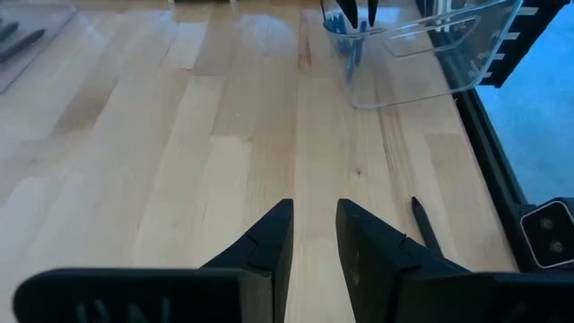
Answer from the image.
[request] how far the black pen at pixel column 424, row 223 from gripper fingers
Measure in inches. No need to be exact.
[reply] Distance from the claw tips to the black pen at pixel column 424, row 223 is estimated at 7 inches.
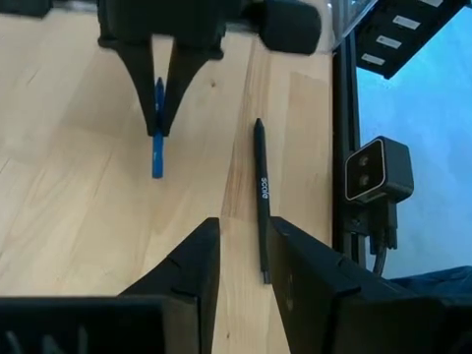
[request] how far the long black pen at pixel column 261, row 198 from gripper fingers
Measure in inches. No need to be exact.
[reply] Distance from the claw tips to the long black pen at pixel column 261, row 198 is estimated at 6 inches.
